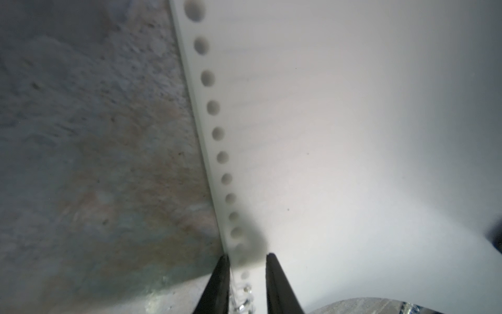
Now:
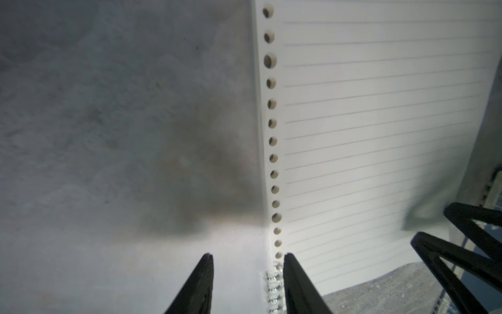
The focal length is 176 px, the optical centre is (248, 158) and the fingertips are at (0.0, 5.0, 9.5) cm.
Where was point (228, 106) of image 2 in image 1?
[162, 113]
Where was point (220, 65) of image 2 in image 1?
[143, 55]
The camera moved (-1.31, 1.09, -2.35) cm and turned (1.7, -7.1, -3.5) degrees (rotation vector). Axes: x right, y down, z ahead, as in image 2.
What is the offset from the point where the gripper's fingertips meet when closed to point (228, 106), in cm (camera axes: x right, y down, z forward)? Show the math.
Match in image 1: (162, 113)
Lens distortion: small
With the camera's turn undone = (162, 113) rotated by (-1.7, 7.1, 3.5) degrees = (191, 116)
Disparity in x = 191 - 228 = -37 px
Pixels from centre = 191 - 248 = -57 px
Depth = (focal length * move right - pixels from centre * move ahead) / disparity = (176 * (-1.31) - (-57) * (-2.35)) / (-37) = (-230.56 - 133.95) / (-37) = -364.51 / (-37) = 9.9 cm
Right of the camera = (x - centre x) * depth / focal length = (228 - 248) * 9.9 / 176 = -1.1 cm
Down from the camera = (y - centre y) * depth / focal length = (106 - 158) * 9.9 / 176 = -2.9 cm
Offset = (right, down, depth) - fingertips = (-1.1, -2.9, 9.9) - (0.0, 5.0, 9.5) = (-1.1, -7.9, 0.4) cm
Is that point where the fingertips would close? no
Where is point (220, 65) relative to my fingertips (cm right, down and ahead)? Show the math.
Match in image 1: (143, 55)
Lens distortion: small
With the camera's turn undone = (143, 55) rotated by (-1.7, 7.1, 3.5) degrees = (178, 63)
Disparity in x = 178 - 220 = -42 px
Pixels from centre = 178 - 248 = -70 px
Depth = (focal length * move right - pixels from centre * move ahead) / disparity = (176 * (-1.31) - (-70) * (-2.35)) / (-42) = (-230.56 - 164.5) / (-42) = -395.06 / (-42) = 9.4 cm
Right of the camera ≈ -1.5 cm
Down from the camera ≈ -4.7 cm
Offset = (right, down, depth) - fingertips = (-1.5, -4.7, 9.4) - (0.0, 5.0, 9.5) = (-1.5, -9.7, -0.1) cm
Is that point where the fingertips would close? no
